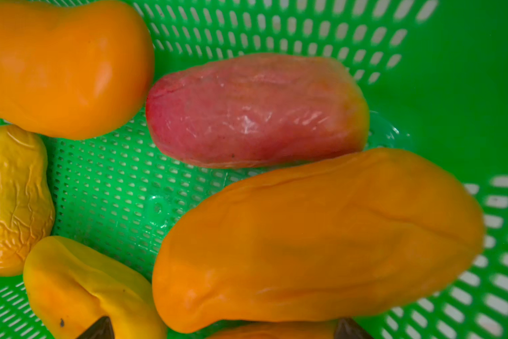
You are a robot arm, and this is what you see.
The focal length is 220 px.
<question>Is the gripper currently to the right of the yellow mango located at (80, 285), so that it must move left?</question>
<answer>Yes</answer>
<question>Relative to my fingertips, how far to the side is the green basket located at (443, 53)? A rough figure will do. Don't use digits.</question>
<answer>Right: eight centimetres</answer>
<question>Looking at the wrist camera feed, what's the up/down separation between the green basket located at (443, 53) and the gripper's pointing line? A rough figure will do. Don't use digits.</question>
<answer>Up: ten centimetres</answer>
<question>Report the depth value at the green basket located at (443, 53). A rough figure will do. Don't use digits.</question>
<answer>Nine centimetres</answer>
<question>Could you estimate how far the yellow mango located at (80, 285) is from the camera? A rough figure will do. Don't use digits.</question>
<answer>Sixteen centimetres</answer>
